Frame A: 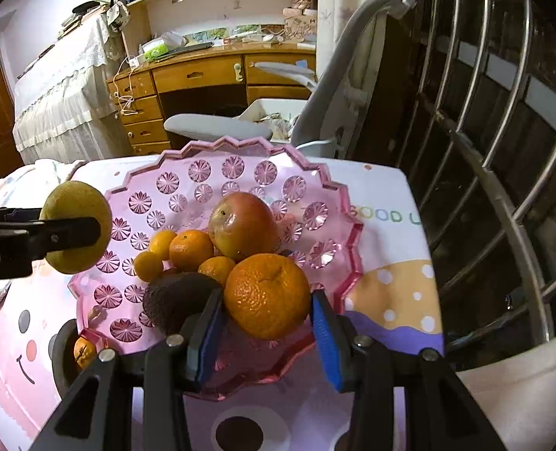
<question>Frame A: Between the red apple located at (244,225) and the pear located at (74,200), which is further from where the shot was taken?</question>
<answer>red apple</answer>
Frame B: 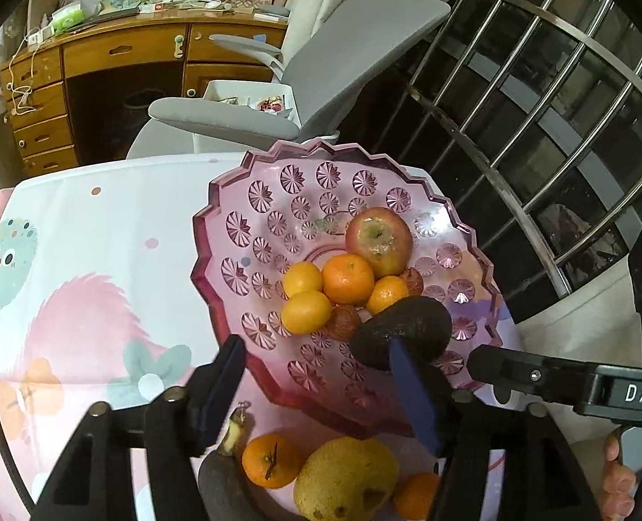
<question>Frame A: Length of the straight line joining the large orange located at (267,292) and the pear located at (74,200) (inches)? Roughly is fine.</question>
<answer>5</answer>
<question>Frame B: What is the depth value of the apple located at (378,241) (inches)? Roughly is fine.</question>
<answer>9</answer>
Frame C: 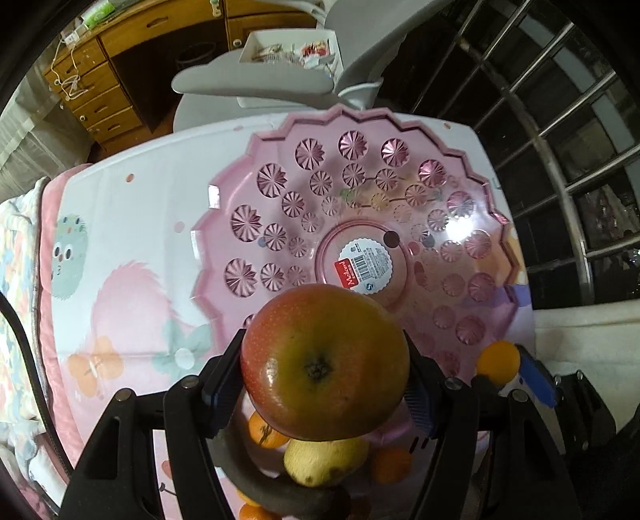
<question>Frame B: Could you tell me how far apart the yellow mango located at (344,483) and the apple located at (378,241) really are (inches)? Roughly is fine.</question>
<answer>7</answer>
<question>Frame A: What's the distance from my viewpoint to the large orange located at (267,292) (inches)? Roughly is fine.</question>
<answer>4</answer>
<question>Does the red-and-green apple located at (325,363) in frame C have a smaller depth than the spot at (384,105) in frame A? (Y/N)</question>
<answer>Y.</answer>
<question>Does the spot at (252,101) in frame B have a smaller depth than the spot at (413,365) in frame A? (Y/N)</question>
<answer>N.</answer>
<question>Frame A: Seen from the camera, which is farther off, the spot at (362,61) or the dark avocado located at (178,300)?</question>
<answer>spot at (362,61)</answer>
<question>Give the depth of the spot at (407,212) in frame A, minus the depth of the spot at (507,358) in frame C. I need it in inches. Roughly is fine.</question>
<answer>6</answer>
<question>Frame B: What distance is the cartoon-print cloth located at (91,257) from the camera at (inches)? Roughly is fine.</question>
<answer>7</answer>
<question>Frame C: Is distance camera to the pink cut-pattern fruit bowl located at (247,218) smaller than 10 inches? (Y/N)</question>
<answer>Y.</answer>
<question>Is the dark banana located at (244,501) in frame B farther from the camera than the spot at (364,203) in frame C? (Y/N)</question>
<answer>N.</answer>
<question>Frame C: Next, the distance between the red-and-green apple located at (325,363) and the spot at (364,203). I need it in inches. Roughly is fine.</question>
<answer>8</answer>
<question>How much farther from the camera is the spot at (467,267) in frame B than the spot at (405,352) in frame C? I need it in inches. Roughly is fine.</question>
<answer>7</answer>
